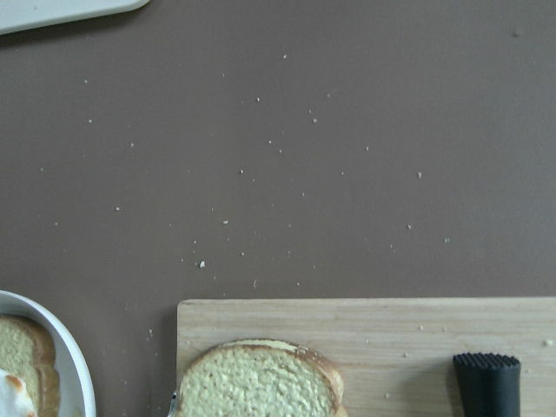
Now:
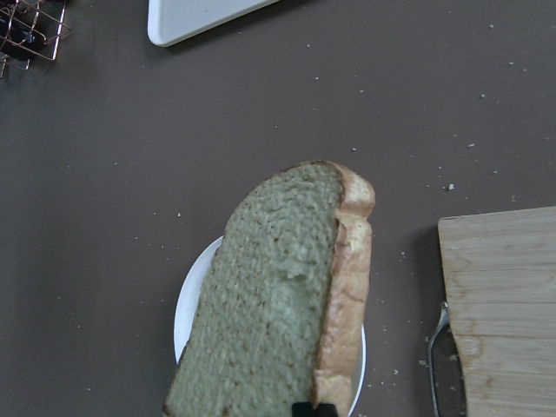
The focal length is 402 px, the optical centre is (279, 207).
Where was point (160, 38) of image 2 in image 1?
out of view
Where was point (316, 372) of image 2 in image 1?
out of view
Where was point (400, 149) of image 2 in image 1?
[162, 216]
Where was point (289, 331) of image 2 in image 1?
out of view
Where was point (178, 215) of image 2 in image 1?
out of view
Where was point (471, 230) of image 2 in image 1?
[205, 318]
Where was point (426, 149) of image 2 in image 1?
[185, 220]
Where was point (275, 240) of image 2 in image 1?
out of view
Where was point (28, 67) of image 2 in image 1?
out of view
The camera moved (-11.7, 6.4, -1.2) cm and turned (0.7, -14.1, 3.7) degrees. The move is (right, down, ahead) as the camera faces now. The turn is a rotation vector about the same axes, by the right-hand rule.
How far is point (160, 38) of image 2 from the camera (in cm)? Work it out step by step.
In image 1: out of view, so can't triangulate
Depth by eye ≈ 51.7 cm
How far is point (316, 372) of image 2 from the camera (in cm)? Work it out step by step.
In image 1: out of view, so can't triangulate
Depth by eye ≈ 13.9 cm
